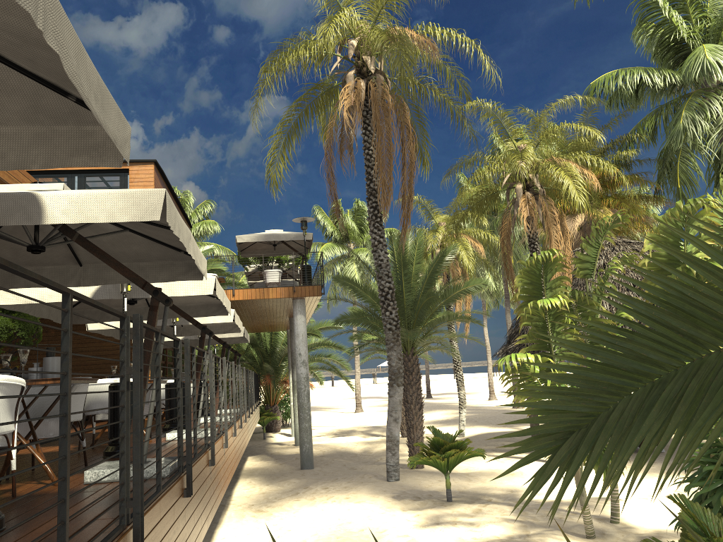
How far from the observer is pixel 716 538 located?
4.10m

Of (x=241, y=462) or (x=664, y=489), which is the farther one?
(x=241, y=462)

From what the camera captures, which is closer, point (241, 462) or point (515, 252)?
point (241, 462)

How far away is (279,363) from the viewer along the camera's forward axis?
31034mm

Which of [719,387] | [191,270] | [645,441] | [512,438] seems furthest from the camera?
[512,438]

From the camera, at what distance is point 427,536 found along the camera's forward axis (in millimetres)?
9148

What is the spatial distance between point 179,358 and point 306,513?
25.5 feet

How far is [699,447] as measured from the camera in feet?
18.0

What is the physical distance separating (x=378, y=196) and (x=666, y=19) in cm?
1521

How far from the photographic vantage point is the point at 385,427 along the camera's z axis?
30.0m

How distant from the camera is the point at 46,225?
18.0 feet

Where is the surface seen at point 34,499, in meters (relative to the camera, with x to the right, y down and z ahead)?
(-2.06, 1.51, 3.93)

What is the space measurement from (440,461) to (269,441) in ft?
52.8

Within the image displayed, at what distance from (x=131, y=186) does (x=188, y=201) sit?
2663 centimetres

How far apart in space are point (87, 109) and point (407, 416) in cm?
1440

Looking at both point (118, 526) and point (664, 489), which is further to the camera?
point (664, 489)

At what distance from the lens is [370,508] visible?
1148 centimetres

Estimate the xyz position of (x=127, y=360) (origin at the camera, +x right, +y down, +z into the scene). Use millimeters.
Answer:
(-1154, 499, 3086)

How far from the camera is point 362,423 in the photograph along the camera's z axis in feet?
115

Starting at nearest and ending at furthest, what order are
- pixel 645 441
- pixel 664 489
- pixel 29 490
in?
pixel 645 441 → pixel 29 490 → pixel 664 489

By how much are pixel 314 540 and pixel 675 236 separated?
6479 mm

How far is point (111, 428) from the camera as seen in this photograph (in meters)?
6.22

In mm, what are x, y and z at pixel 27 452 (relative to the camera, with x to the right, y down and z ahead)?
(-3956, 2297, 7423)
